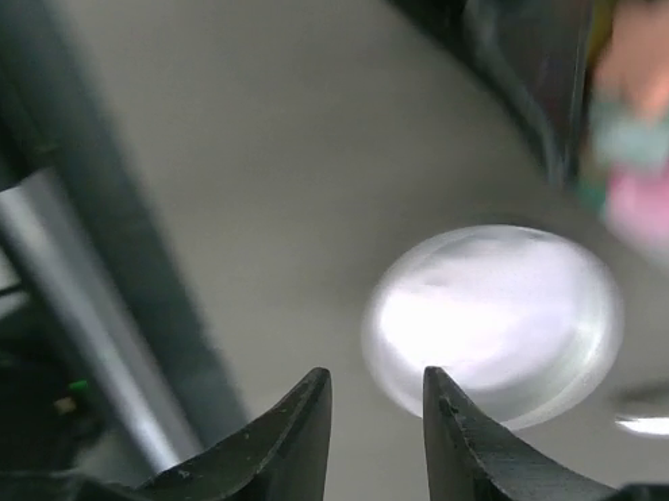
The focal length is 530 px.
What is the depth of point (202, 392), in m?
0.232
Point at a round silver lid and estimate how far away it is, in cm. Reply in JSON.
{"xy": [507, 307], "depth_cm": 19.6}
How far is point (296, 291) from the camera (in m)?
0.192
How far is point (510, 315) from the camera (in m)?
0.197
